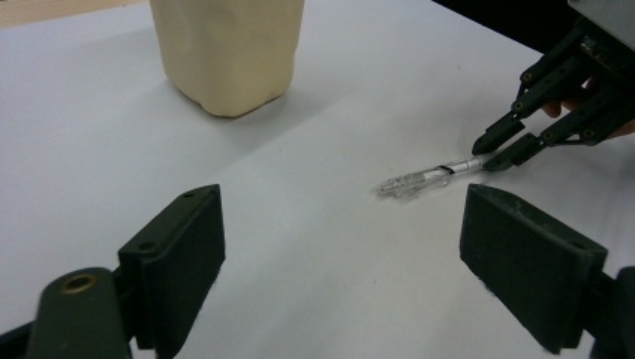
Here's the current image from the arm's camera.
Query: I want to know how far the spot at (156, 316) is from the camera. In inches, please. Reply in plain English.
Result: Measured from the camera, the spot at (156, 316) is 2.6in away.
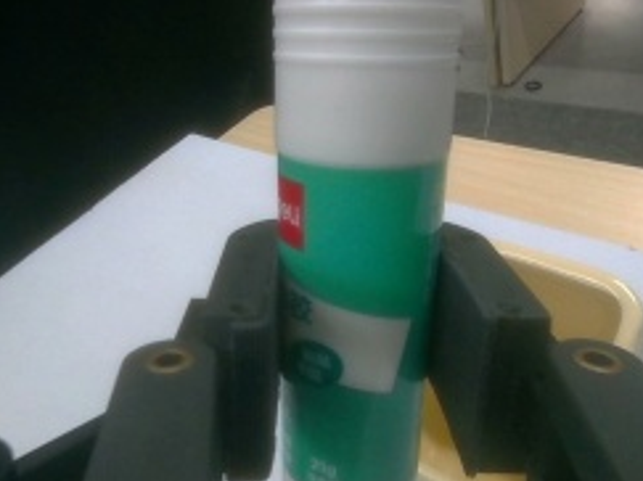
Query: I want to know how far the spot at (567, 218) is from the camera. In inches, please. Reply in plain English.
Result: Measured from the camera, the spot at (567, 218) is 14.7in away.
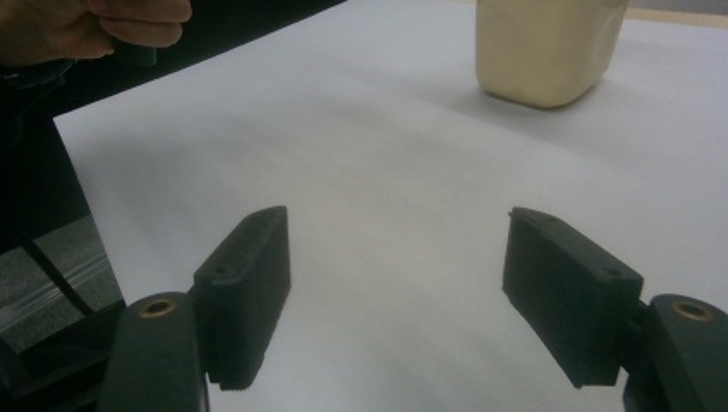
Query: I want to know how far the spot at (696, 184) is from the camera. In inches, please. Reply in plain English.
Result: Measured from the camera, the spot at (696, 184) is 8.1in away.
